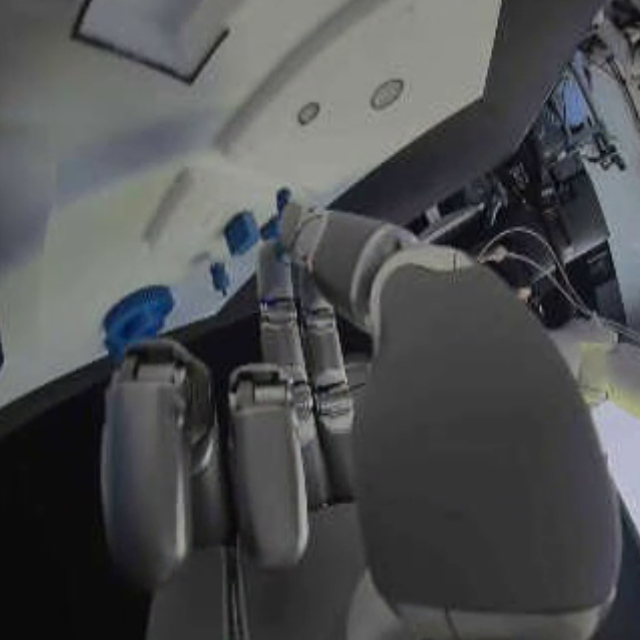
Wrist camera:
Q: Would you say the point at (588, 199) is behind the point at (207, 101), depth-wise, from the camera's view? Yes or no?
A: yes
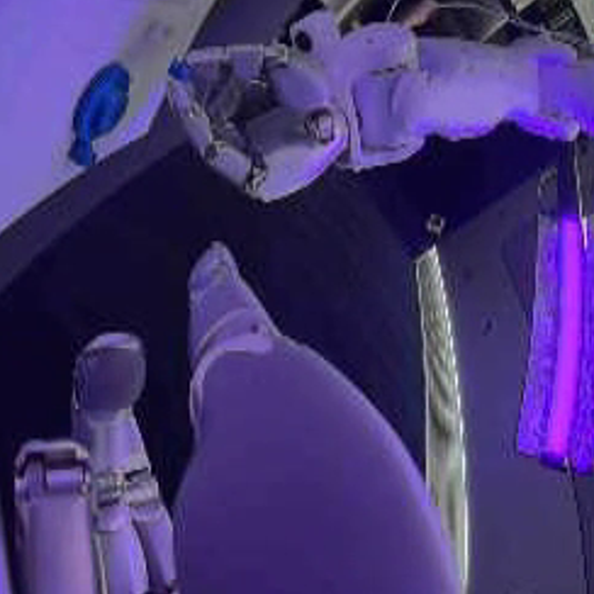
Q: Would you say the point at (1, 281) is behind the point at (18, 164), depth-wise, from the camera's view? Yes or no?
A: yes
